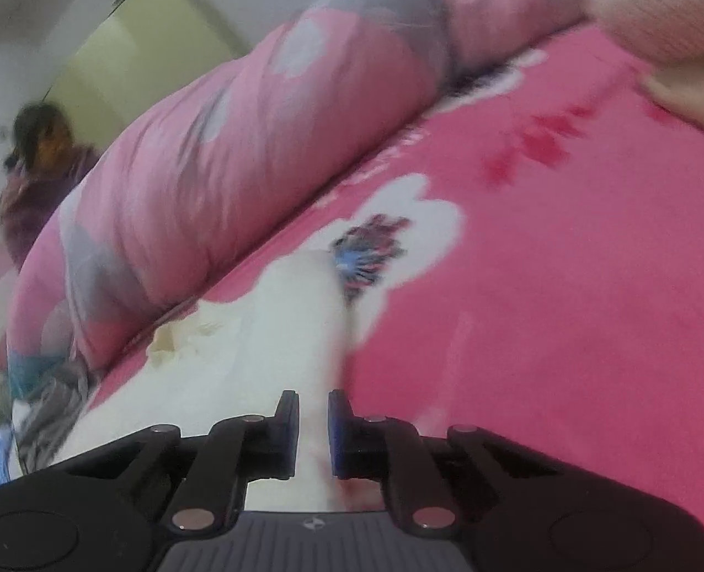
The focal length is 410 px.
straight-line distance the person at (42, 161) to the pink flowered bedspread at (566, 310) (millimeters) = 1176
the pink flowered bedspread at (566, 310) depth (from camera) (millimeters) = 178
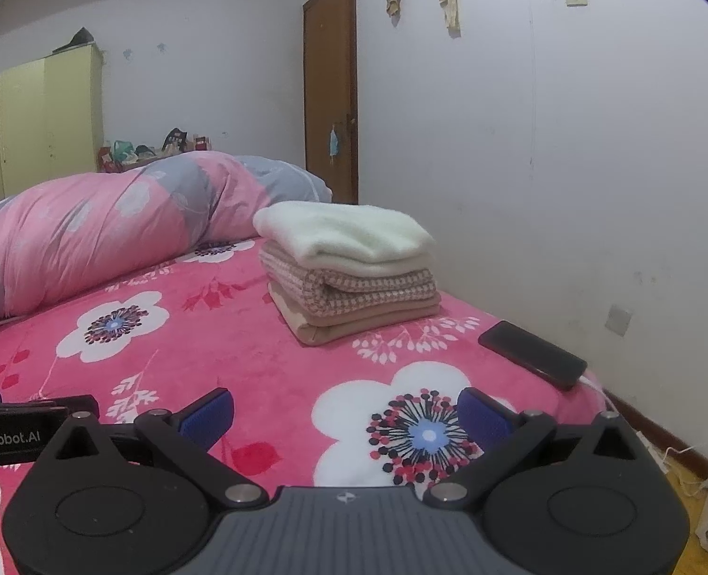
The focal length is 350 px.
straight-line distance the spot at pixel (523, 163) to the phone at (533, 354) (millimeters) = 915
the spot at pixel (258, 88) depth (from camera) (millimeters) = 2306
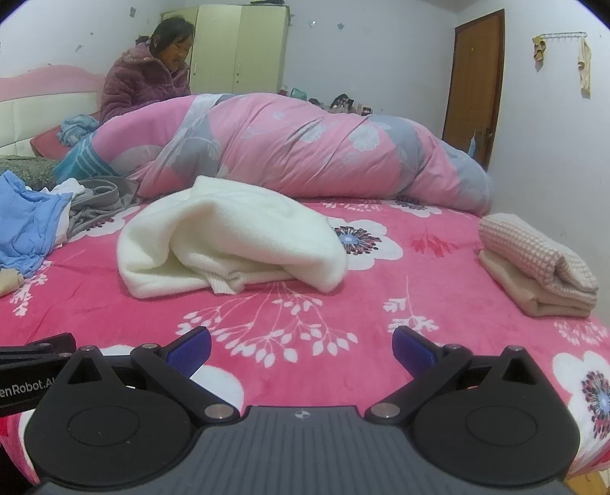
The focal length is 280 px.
straight-line distance the cream fleece garment at (233, 240) to the brown door at (477, 84) (millimeters) = 2392
the pink flowered bedspread at (381, 305) depth (from camera) (millimeters) = 382
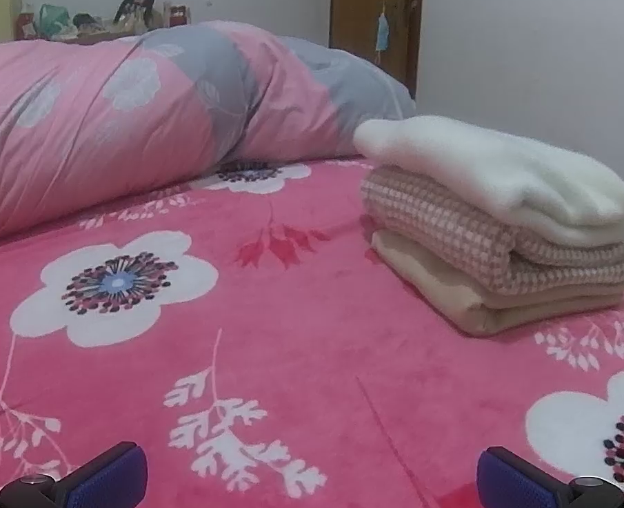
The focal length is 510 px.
straight-line distance the spot at pixel (271, 282) to the spot at pixel (622, 145) (millimeters) = 1130
the bed at (240, 357) depth (from camera) (millimeters) = 446
